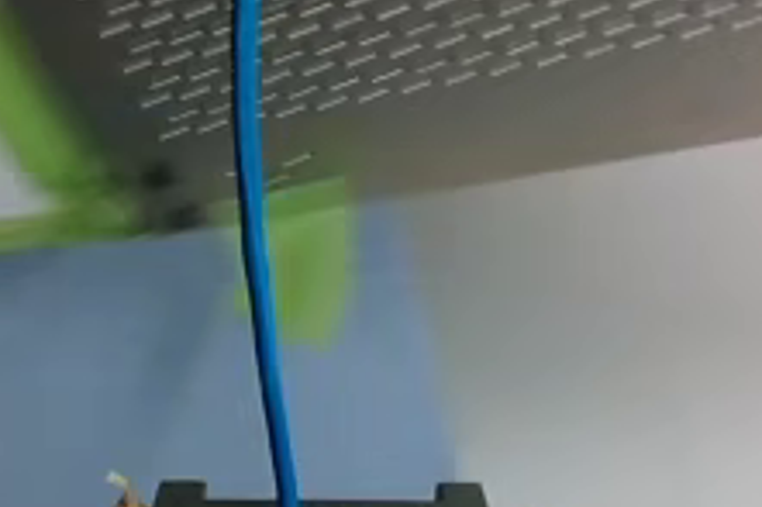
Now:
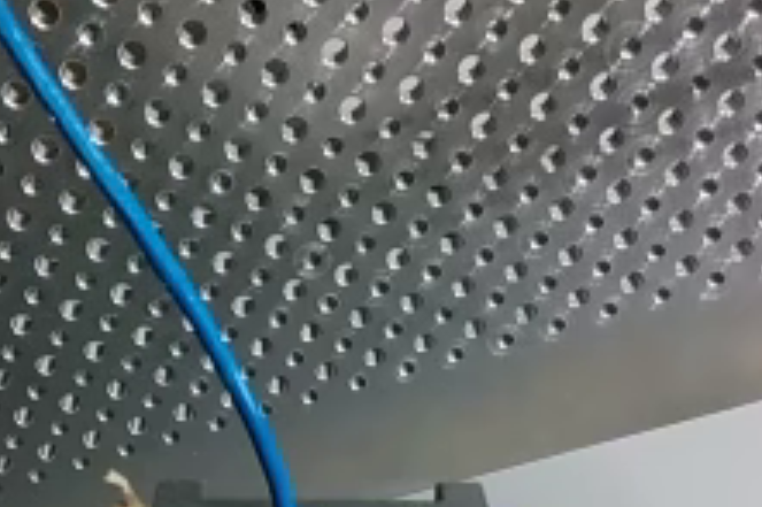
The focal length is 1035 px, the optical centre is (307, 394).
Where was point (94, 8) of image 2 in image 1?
out of view
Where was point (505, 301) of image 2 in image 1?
out of view
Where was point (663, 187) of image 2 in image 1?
out of view
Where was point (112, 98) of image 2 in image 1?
out of view
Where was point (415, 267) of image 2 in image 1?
out of view
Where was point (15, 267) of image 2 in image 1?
out of view
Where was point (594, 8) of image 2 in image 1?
out of view
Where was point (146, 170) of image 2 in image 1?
out of view
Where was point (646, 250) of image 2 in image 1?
out of view
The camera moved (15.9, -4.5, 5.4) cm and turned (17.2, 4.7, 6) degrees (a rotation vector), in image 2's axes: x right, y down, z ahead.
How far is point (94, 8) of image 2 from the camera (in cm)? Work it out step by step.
Same point in image 1: out of view, so can't triangulate
Depth by eye ≈ 31.7 cm
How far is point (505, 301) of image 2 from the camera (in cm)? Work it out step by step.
Same point in image 1: out of view, so can't triangulate
Depth by eye ≈ 39.2 cm
